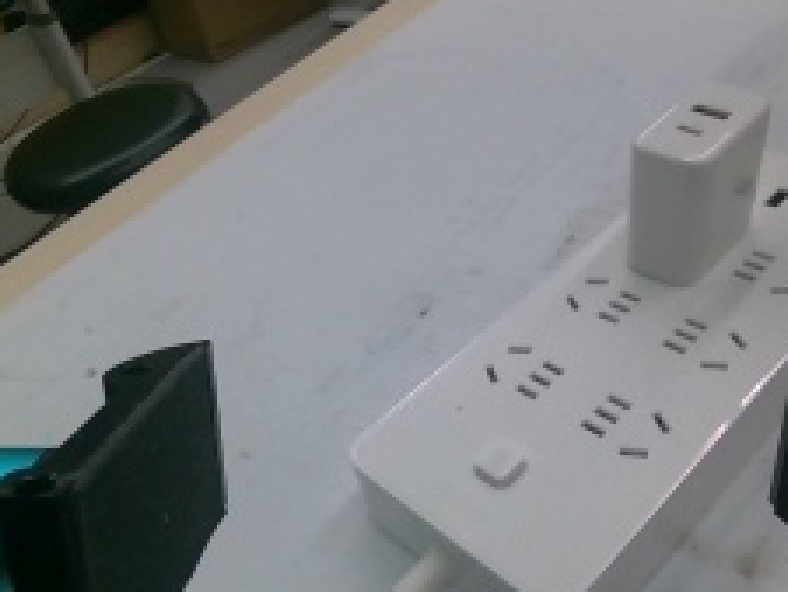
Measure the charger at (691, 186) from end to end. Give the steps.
Physical size ≈ 6.3 cm
Endpoints: (673, 285), (709, 93)
Apparent size = √((709 − 673)² + (285 − 93)²) = 195 px
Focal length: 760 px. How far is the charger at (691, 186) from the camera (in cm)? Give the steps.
Depth = focal length × physical size / apparent size = 760 × 6.3 / 195 = 24.6 cm
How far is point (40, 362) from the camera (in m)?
0.349
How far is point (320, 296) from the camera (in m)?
0.344
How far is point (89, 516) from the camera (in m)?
0.071
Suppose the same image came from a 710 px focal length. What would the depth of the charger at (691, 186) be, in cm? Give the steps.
Depth = focal length × physical size / apparent size = 710 × 6.3 / 195 = 22.9 cm
